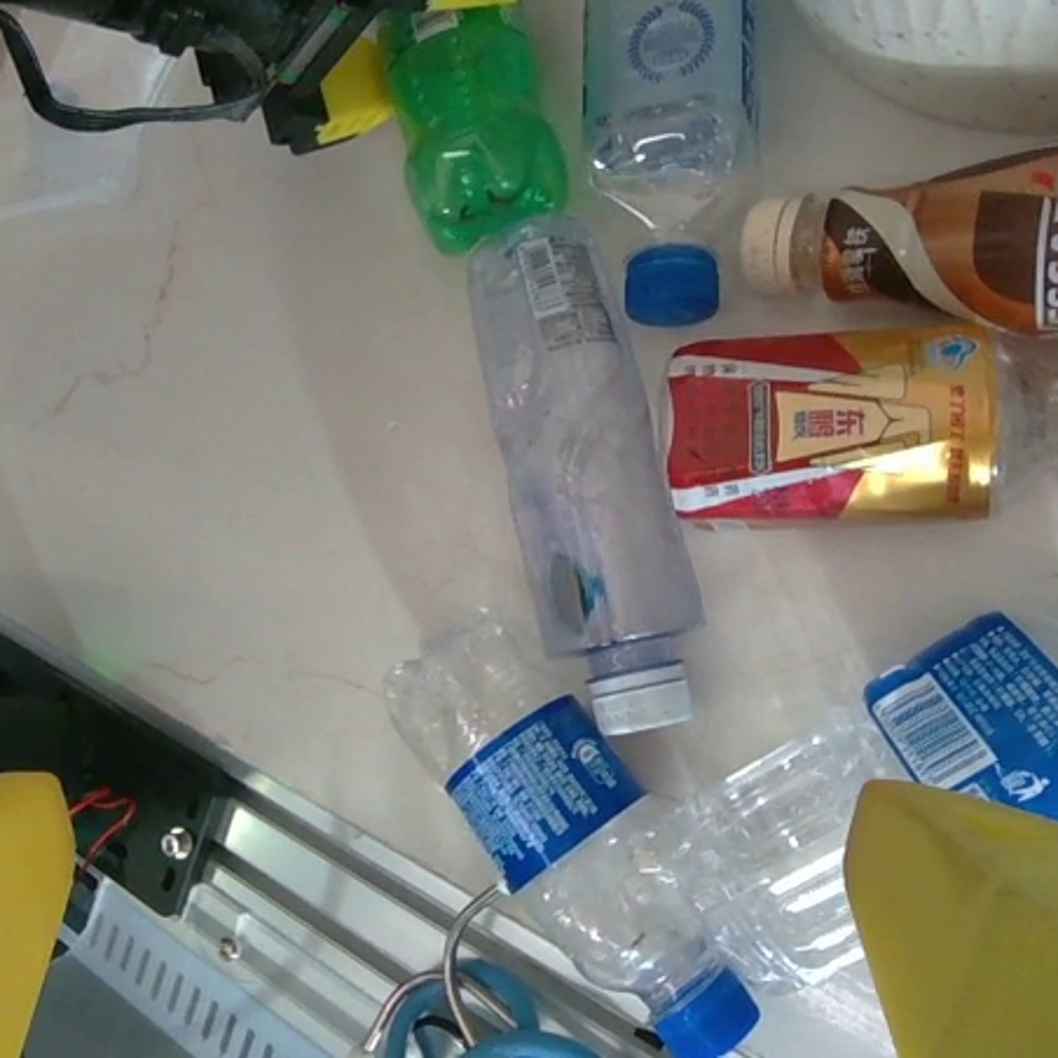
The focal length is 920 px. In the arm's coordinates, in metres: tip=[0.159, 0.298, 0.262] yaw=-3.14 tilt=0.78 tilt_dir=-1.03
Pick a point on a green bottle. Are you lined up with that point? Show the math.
Green bottle: pixel (485, 167)
Where the gripper would land if it went straight down: (787, 714)
Error right in the image ≈ -0.087 m
Error up in the image ≈ 0.194 m
Image right, in the arm's axes = (cos(yaw), sin(yaw)) = (cos(-3.14), sin(-3.14)) = (-1.000, -0.002)
Image up, in the arm's axes = (-sin(yaw), cos(yaw)) = (0.002, -1.000)
Move = error right · image right + error up · image up = -0.087 · (-1.000, -0.002) + 0.194 · (0.002, -1.000) = (0.087, -0.194) m
New position = tip + move = (0.159, 0.298) + (0.087, -0.194) = (0.246, 0.104) m
Length of the move = √(0.087² + (-0.194)²) = 0.213 m
Lined up (within 0.02 m)? 0.213 ≥ 0.02, so no
